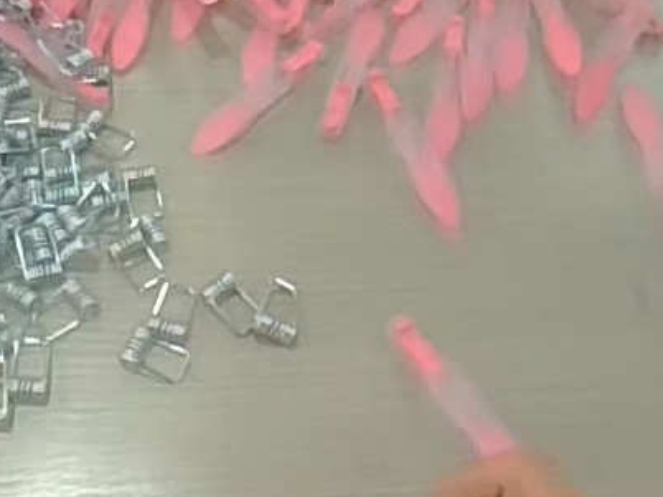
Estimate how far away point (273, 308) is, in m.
0.337
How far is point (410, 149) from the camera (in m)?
0.382
